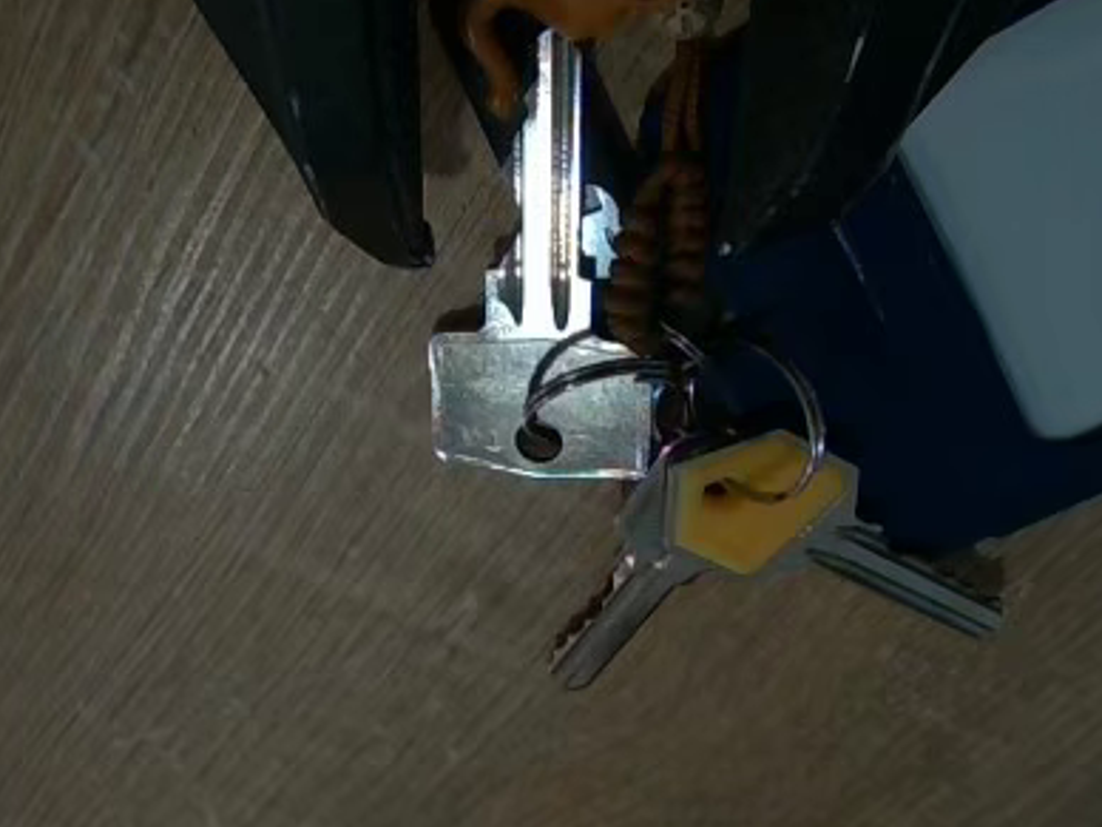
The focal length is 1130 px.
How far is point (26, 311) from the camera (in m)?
0.126
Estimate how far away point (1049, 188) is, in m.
0.118
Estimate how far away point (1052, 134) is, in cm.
11.6
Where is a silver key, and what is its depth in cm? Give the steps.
Position in the image: (538, 296)
Opposite edges: (541, 38), (541, 476)
Apparent size = 476 - 38 = 438 px
Actual size: about 5.0 cm
Depth = focal length * actual size / apparent size = 1130 * 5.0 / 438 = 12.9 cm
